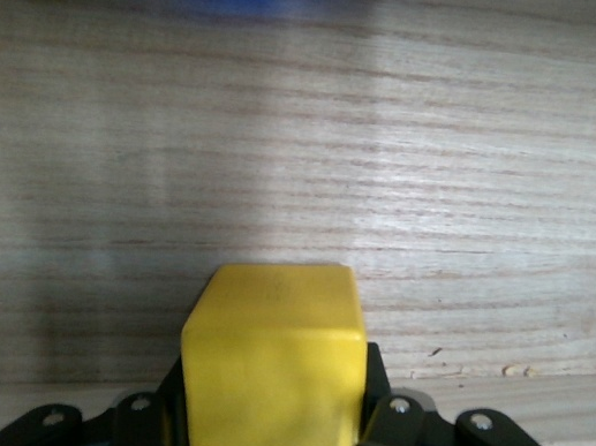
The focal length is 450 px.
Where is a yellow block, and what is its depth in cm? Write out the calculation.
Location: (274, 335)
Edges: (183, 372), (366, 372)
Span in pixels = 366 - 183 = 183 px
True span ~ 4.9 cm
Distance from the camera = focal length * true span / span in pixels = 450 * 4.9 / 183 = 12.0 cm
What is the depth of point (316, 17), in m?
0.153
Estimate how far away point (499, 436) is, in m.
0.101
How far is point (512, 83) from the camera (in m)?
0.165
